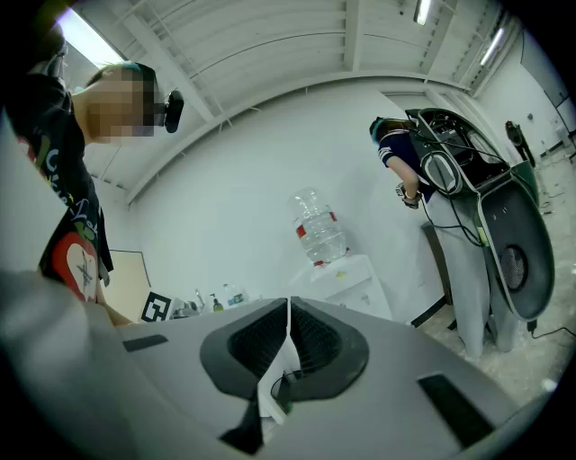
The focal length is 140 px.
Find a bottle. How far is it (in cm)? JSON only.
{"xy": [317, 225], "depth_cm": 71.4}
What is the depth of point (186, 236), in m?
1.169
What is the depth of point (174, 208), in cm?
127.6
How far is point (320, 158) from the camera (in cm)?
107.1
